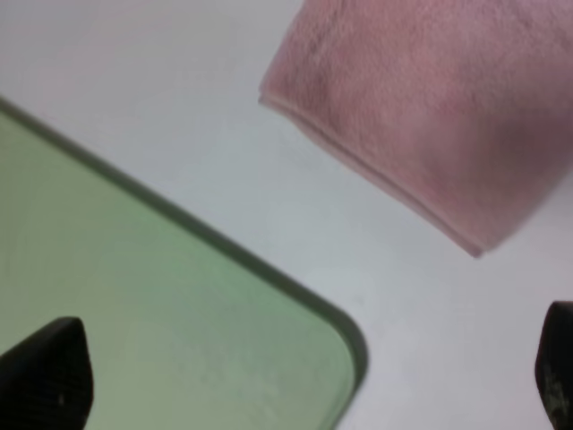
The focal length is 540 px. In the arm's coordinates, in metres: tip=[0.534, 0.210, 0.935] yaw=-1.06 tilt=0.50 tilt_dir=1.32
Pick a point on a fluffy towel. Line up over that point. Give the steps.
Fluffy towel: at (442, 98)
Spot straight below the gripper: (424, 250)
Error right in the image ≈ 0.011 m
Error up in the image ≈ 0.080 m
Image right, in the arm's axes = (cos(yaw), sin(yaw)) = (cos(-1.06), sin(-1.06)) = (0.489, -0.872)
Image up, in the arm's axes = (-sin(yaw), cos(yaw)) = (0.872, 0.489)
Move = error right × image right + error up × image up = 0.011 × (0.489, -0.872) + 0.080 × (0.872, 0.489) = (0.075, 0.030) m
Goal = tip + move = (0.534, 0.210) + (0.075, 0.030) = (0.609, 0.240) m
Length of the move = √(0.075² + 0.030²) = 0.081 m
Lined up to begin with (within 0.02 m)? 0.081 ≥ 0.02, so no
